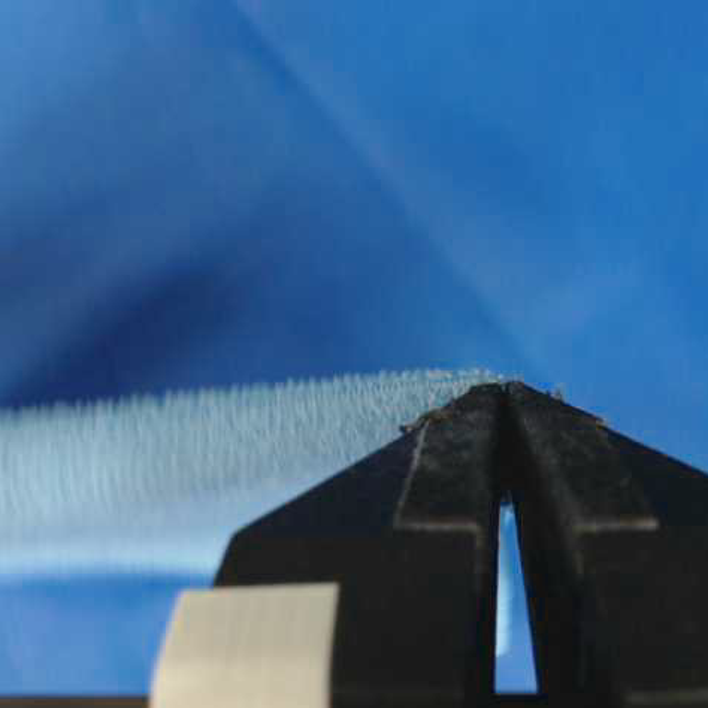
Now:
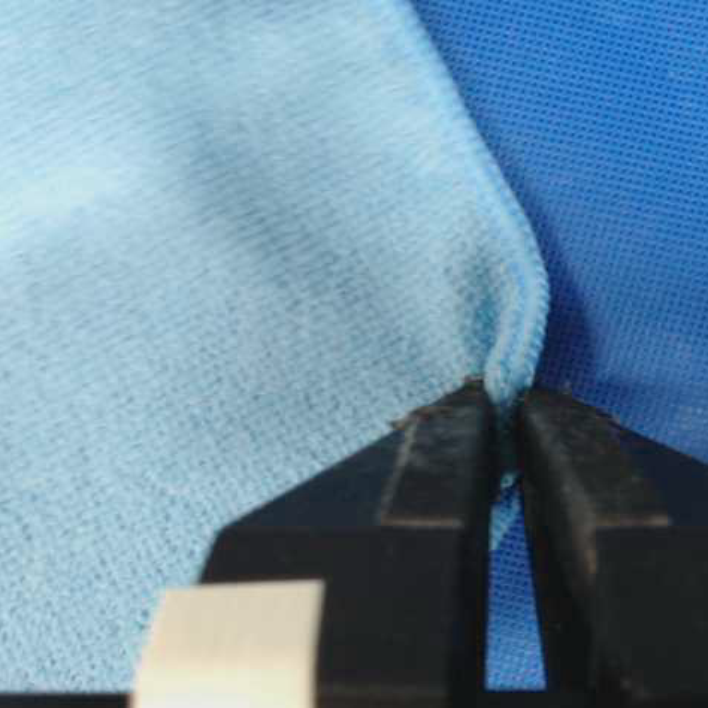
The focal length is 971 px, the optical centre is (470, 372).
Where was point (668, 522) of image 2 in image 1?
on the gripper
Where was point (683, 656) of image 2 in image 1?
on the gripper
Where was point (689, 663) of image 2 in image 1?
on the gripper
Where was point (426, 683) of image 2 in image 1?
on the gripper
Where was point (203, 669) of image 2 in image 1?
on the gripper
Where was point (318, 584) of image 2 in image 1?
on the gripper
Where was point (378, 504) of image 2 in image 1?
on the gripper
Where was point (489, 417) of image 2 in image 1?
on the gripper
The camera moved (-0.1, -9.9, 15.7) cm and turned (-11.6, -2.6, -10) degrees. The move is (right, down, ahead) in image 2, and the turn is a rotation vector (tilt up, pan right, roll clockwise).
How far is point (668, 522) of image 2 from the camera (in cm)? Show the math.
Match in image 1: it moves with the camera, so can't triangulate
Estimated depth ~ 8.9 cm
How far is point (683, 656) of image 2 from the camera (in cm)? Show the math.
Match in image 1: it moves with the camera, so can't triangulate
Estimated depth ~ 7.6 cm
